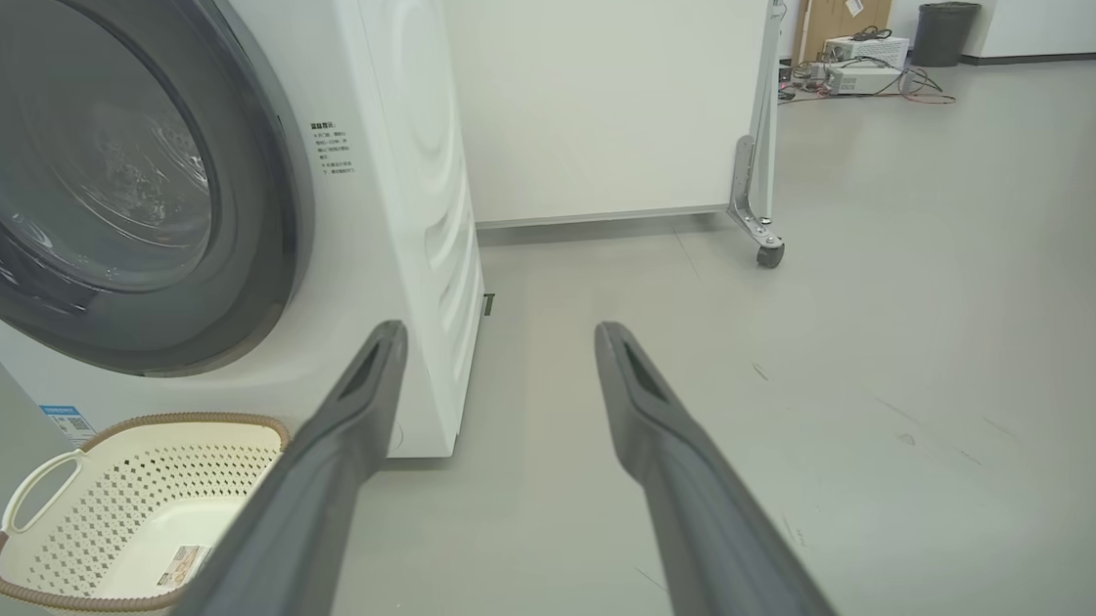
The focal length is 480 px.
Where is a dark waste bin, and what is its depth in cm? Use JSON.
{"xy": [945, 20], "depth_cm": 202.4}
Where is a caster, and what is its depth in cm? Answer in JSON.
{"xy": [767, 254], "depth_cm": 99.0}
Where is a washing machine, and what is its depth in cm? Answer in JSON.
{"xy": [162, 156], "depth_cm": 49.7}
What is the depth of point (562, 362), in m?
0.844
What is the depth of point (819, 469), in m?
0.608
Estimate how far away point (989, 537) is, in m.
0.506
